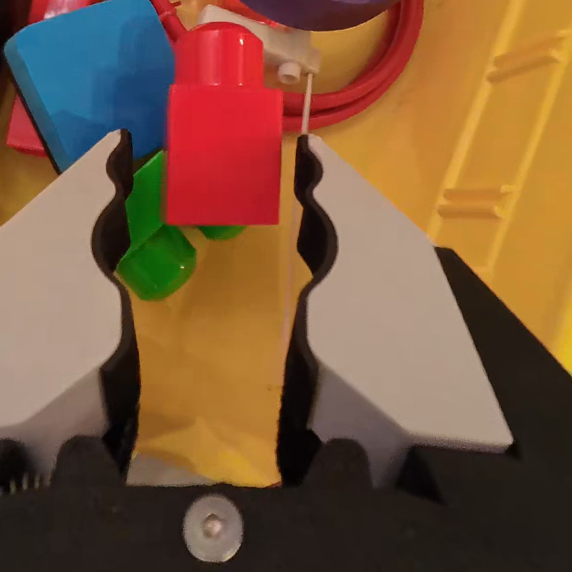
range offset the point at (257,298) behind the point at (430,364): 4.9 inches
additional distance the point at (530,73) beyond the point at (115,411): 2.8 inches
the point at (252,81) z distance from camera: 5.1 inches
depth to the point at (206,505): 2.2 inches
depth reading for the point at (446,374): 3.1 inches
